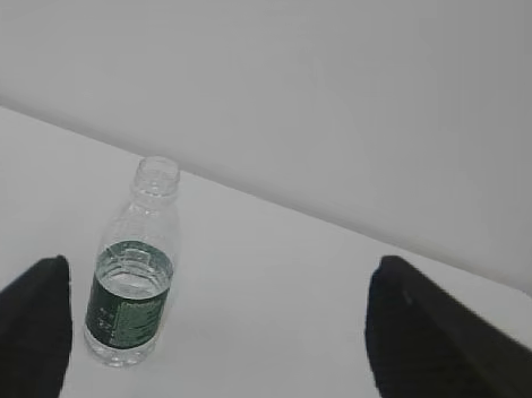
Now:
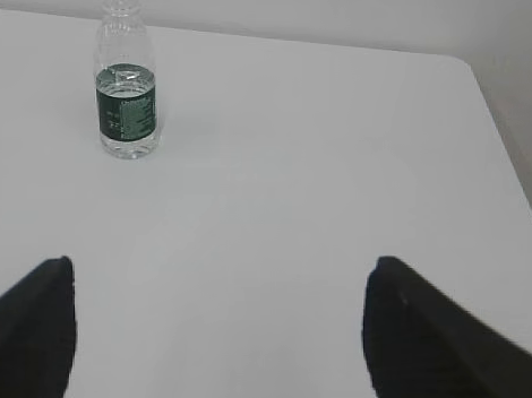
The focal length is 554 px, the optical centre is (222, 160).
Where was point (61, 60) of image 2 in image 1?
[71, 198]
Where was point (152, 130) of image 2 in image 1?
[150, 336]
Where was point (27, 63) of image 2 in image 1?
[30, 194]
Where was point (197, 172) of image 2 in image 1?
out of view
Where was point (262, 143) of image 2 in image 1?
[286, 379]
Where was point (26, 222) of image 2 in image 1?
out of view
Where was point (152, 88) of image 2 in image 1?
[166, 290]
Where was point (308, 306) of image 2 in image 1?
out of view
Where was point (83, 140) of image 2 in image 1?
hidden
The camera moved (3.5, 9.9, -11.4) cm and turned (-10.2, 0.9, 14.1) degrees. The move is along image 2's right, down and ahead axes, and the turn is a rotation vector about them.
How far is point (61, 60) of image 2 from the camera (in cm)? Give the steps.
Match in image 1: (71, 198)
Lens distortion: small
Corrected for the turn = (71, 198) rotated by (10.2, -0.9, -14.1) degrees = (64, 137)
Parallax in y = 137 - 60 = 77 px
Pixels from centre = 137 - 160 = -23 px
Depth = (focal length * move down - pixels from centre * move ahead) / parallax = (554 * 9.9 - (-23) * (-11.4)) / 77 = (5484.6 - 262.2) / 77 = 5222.4 / 77 = 67.8 cm
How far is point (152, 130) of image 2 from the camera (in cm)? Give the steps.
Match in image 1: (150, 336)
Lens distortion: small
Corrected for the turn = (150, 336) rotated by (10.2, -0.9, -14.1) degrees = (176, 246)
Parallax in y = 246 - 130 = 116 px
Pixels from centre = 246 - 160 = 86 px
Depth = (focal length * move down - pixels from centre * move ahead) / parallax = (554 * 9.9 - 86 * (-11.4)) / 116 = (5484.6 - (-980.4)) / 116 = 6465 / 116 = 55.7 cm
